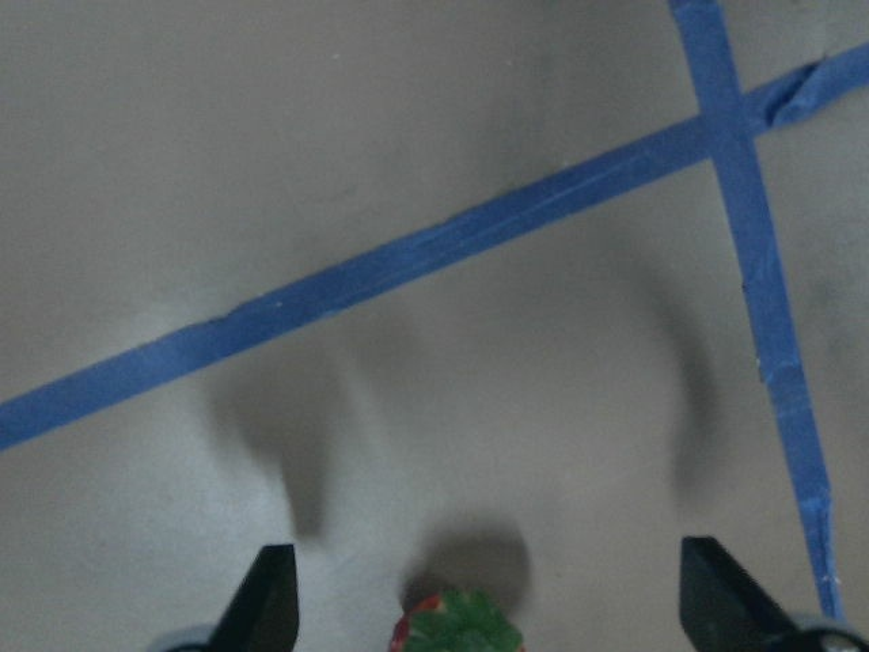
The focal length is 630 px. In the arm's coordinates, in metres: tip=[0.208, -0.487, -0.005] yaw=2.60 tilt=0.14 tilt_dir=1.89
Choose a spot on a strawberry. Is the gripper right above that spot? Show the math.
Strawberry: pixel (456, 621)
Spot straight below the gripper: (484, 555)
Offset right in the picture ≈ -0.009 m
Offset up in the picture ≈ -0.010 m
Picture right, in the arm's axes = (cos(yaw), sin(yaw)) = (cos(2.60), sin(2.60)) = (-0.857, 0.516)
Picture up, in the arm's axes = (-sin(yaw), cos(yaw)) = (-0.516, -0.857)
Move = offset right × picture right + offset up × picture up = -0.009 × (-0.857, 0.516) + (-0.010) × (-0.516, -0.857) = (0.013, 0.004) m
Goal = tip + move = (0.208, -0.487) + (0.013, 0.004) = (0.221, -0.483) m
Distance to move = √(0.013² + 0.004²) = 0.014 m
Lined up (within 0.02 m)? 0.014 < 0.02, so yes
